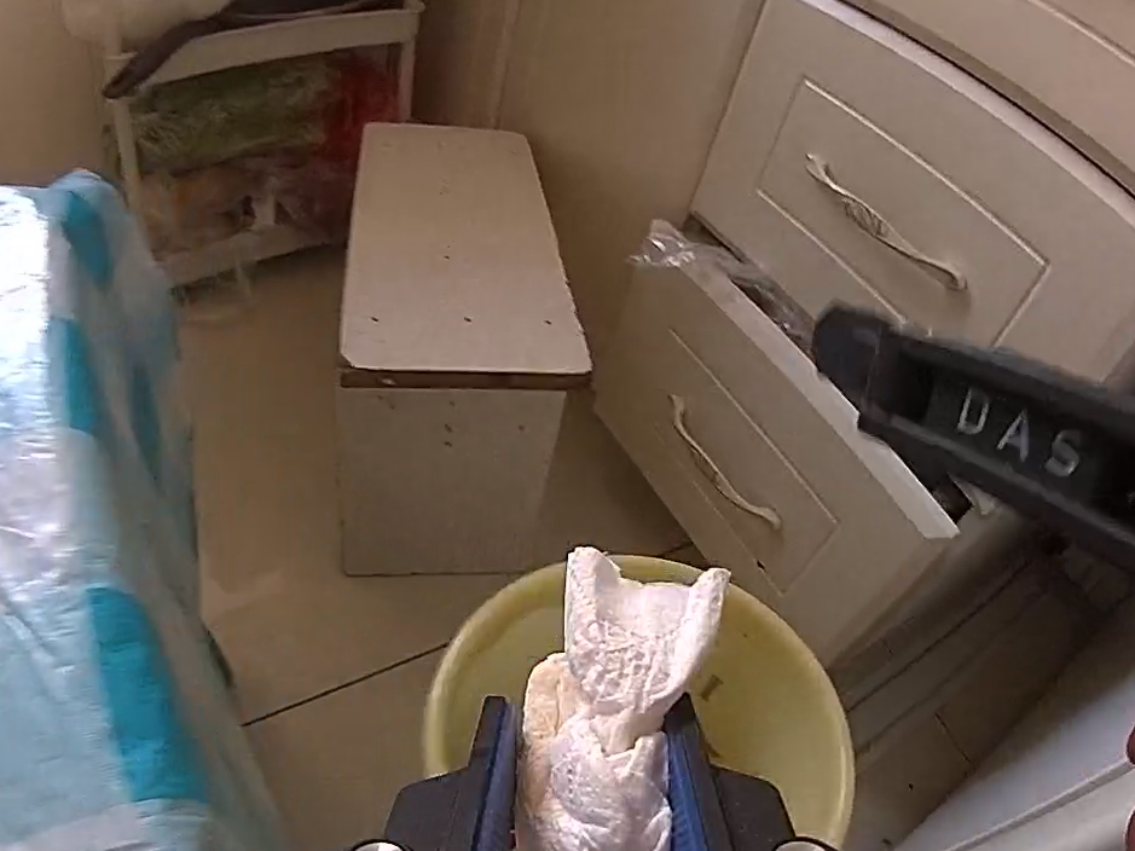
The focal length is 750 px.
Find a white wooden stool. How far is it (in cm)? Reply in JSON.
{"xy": [461, 343], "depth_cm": 47.9}
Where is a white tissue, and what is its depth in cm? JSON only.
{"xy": [595, 823], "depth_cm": 10.2}
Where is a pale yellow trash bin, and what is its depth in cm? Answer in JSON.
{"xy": [769, 708], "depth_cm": 42.4}
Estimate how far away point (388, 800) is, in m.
0.549
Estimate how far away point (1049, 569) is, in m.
0.864
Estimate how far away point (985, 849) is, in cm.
36.6
